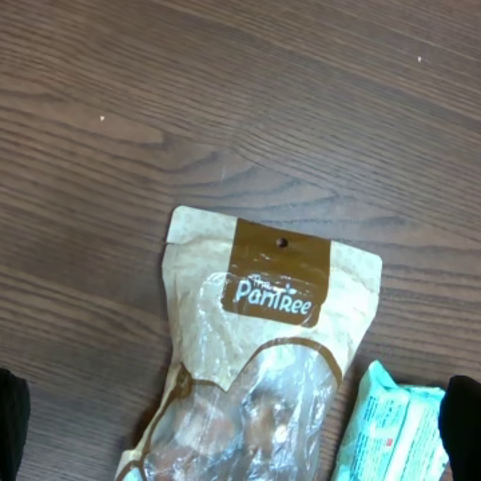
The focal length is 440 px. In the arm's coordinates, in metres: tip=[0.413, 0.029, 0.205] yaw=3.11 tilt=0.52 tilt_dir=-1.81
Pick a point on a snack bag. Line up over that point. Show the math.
Snack bag: pixel (274, 289)
Going straight down, the gripper lands at: (193, 308)
Gap right in the picture: about 0.053 m
Gap up in the picture: about 0.013 m
Picture right, in the arm's axes = (cos(yaw), sin(yaw)) = (cos(3.11), sin(3.11)) = (-1.000, 0.032)
Picture up, in the arm's axes = (-sin(yaw), cos(yaw)) = (-0.032, -1.000)
Move = gap right * picture right + gap up * picture up = 0.053 * (-1.000, 0.032) + 0.013 * (-0.032, -1.000) = (-0.053, -0.011) m
Goal = tip + move = (0.413, 0.029) + (-0.053, -0.011) = (0.360, 0.018) m
Length of the move = sqrt((-0.053)^2 + (-0.011)^2) = 0.054 m
Lined up before moving (within 0.02 m)? 0.054 >= 0.02, so no
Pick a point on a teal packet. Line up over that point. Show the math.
Teal packet: pixel (393, 452)
Going straight down, the gripper lands at: (193, 308)
Gap right in the picture: about 0.135 m
Gap up in the picture: about -0.097 m
Picture right, in the arm's axes = (cos(yaw), sin(yaw)) = (cos(3.11), sin(3.11)) = (-1.000, 0.032)
Picture up, in the arm's axes = (-sin(yaw), cos(yaw)) = (-0.032, -1.000)
Move = gap right * picture right + gap up * picture up = 0.135 * (-1.000, 0.032) + (-0.097) * (-0.032, -1.000) = (-0.132, 0.101) m
Goal = tip + move = (0.413, 0.029) + (-0.132, 0.101) = (0.281, 0.130) m
Length of the move = sqrt((-0.132)^2 + 0.101^2) = 0.166 m
Lined up before moving (within 0.02 m)? 0.166 >= 0.02, so no
